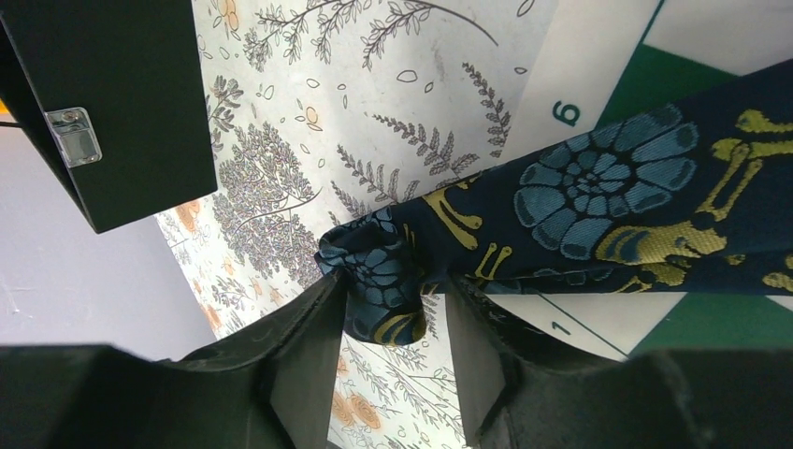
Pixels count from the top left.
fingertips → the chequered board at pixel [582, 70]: 0.091 m
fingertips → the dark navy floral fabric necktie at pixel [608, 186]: 0.082 m
